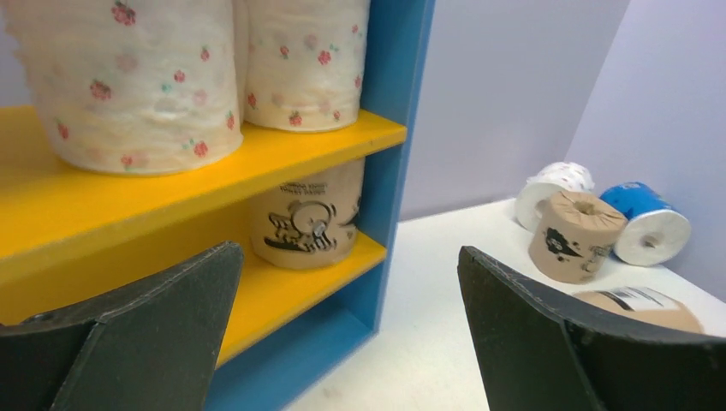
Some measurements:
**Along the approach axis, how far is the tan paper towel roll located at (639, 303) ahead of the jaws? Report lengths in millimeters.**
101 mm.

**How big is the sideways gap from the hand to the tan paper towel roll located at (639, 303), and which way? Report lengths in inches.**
12.4 in to the right.

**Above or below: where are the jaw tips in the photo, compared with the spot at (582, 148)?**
Below.

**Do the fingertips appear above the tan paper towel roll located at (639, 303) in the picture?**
Yes.

